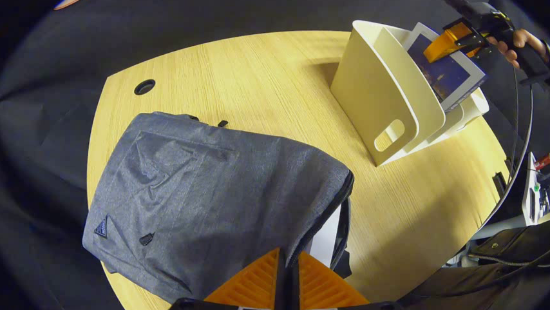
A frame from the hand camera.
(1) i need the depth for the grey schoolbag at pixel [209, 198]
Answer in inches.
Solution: 10.3 inches
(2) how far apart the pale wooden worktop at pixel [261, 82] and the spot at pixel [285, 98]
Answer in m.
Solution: 0.072 meters
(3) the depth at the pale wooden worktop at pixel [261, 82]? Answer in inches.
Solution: 16.7 inches
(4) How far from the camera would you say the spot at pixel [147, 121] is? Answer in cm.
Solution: 30.5 centimeters
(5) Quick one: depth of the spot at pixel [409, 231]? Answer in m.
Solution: 0.300 meters
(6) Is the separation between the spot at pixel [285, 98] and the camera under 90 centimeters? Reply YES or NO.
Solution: YES
